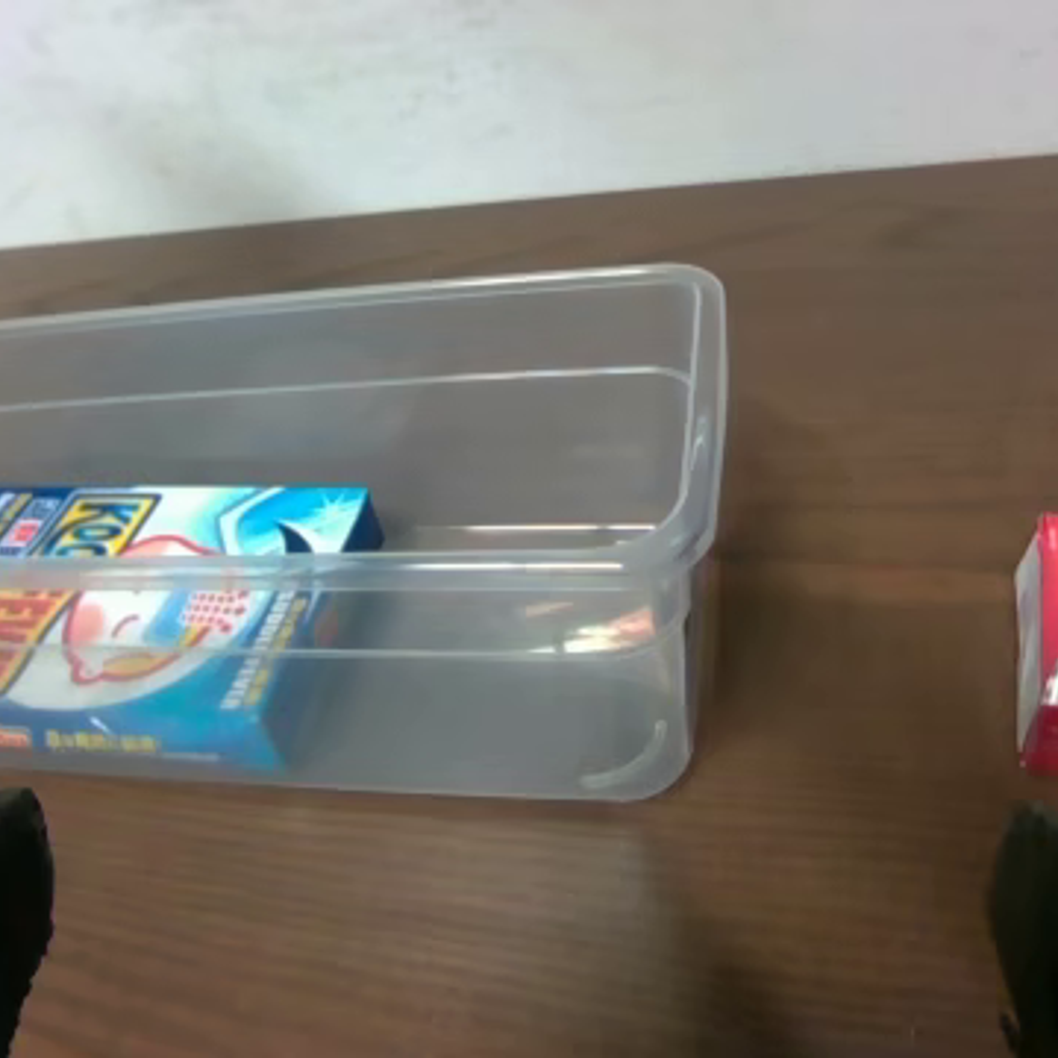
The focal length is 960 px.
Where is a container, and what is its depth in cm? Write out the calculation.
Position in the image: (509, 398)
Edge pixels: (158, 307), (158, 774)
Size in pixels = 774 - 307 = 467 px
True size: about 15.6 cm
Distance from the camera = focal length * true size / size in pixels = 960 * 15.6 / 467 = 32.1 cm
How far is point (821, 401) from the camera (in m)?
0.38
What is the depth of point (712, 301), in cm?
26.1
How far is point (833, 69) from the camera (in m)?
0.50
